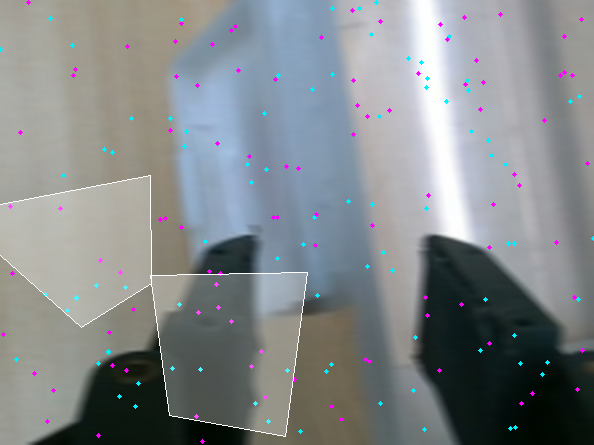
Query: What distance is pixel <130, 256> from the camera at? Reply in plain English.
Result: The camera sees pixel <130, 256> at a depth of 7.5 inches.
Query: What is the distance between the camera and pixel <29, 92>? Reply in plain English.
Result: Pixel <29, 92> is at a depth of 7.8 inches.
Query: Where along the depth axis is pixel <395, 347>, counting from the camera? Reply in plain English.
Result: Relative to the camera, pixel <395, 347> sits at a depth of 7.2 inches.
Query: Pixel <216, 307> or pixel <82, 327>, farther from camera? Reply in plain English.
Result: Between pixel <216, 307> and pixel <82, 327>, the one lying at greater depth is pixel <82, 327>.
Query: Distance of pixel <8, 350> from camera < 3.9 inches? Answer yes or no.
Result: No
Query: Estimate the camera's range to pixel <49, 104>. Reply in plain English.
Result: The distance from the camera to pixel <49, 104> is 7.8 inches.
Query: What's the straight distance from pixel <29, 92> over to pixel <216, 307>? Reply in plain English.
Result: In the real scene, pixel <29, 92> and pixel <216, 307> are separated by 6.2 inches, point to point.
